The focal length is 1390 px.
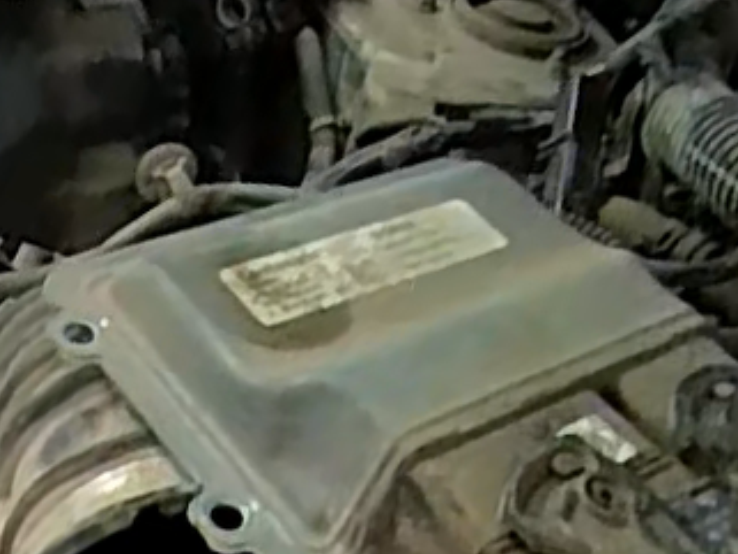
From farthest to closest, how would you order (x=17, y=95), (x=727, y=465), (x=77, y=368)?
(x=17, y=95)
(x=77, y=368)
(x=727, y=465)

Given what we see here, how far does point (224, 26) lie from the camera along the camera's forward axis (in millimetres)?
897

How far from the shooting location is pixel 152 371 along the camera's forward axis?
0.30 m

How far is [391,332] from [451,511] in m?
0.05

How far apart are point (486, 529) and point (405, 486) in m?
0.02

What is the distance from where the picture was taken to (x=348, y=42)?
0.92 m

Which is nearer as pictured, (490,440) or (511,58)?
(490,440)

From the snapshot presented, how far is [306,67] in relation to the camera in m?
0.86

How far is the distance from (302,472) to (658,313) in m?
0.09

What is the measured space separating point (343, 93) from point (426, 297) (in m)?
0.59

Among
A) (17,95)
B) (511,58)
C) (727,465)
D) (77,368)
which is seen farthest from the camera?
(511,58)

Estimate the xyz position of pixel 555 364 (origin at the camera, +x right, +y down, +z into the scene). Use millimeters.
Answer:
(39, 18, 296)

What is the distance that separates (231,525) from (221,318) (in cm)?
4.8

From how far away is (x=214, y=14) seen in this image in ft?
2.91

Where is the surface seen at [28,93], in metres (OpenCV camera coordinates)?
(-0.186, -0.100, 0.752)

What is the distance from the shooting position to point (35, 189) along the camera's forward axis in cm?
84.5

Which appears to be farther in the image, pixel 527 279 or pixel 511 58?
pixel 511 58

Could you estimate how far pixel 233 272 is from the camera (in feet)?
1.02

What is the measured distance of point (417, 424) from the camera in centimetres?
27.1

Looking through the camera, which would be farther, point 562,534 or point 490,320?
point 490,320

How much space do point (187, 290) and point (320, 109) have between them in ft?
1.88

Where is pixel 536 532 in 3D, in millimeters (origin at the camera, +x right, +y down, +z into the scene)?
(30, 46, 253)

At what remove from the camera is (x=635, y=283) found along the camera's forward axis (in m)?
0.33
